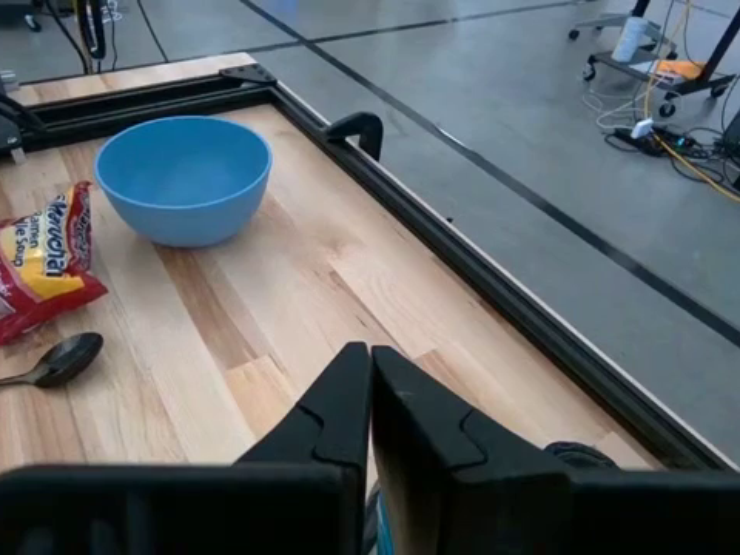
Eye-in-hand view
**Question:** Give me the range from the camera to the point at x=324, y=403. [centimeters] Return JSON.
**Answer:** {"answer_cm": 7.5}

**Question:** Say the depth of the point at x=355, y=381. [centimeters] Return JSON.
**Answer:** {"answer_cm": 8.4}

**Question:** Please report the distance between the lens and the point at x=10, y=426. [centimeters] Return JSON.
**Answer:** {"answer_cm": 30.4}

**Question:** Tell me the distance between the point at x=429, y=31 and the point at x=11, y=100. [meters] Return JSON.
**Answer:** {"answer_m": 3.669}

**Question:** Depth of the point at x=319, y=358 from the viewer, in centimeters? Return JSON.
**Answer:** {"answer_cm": 37.9}

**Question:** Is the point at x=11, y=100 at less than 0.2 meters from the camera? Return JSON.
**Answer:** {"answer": false}

